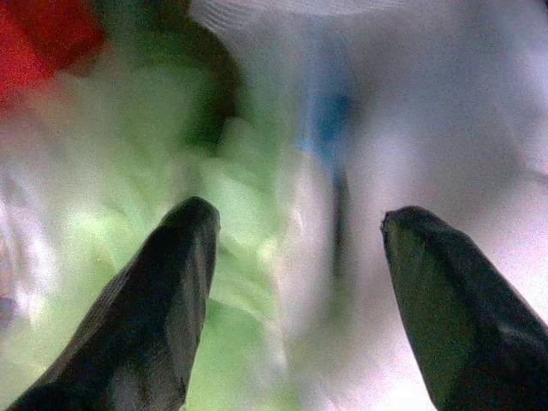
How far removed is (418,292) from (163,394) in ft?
0.193

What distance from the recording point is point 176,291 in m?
0.064

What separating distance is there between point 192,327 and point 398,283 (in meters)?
0.054

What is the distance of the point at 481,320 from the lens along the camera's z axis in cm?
6.0

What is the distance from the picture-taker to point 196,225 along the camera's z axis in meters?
0.081

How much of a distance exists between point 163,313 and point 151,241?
19 mm

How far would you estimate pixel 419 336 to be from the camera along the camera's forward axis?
0.082 metres

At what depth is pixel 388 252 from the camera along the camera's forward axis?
100 millimetres

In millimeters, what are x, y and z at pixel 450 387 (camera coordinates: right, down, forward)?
(35, 36, 68)

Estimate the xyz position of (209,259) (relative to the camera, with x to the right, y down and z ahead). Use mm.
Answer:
(-16, 14, 90)

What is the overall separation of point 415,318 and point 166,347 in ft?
0.187

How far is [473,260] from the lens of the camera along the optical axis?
70 mm

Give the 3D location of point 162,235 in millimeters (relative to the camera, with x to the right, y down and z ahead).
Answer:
(-24, 7, 75)

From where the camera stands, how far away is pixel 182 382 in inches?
3.06

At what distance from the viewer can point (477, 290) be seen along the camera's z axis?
6.4cm

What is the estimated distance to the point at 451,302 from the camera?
0.067 metres
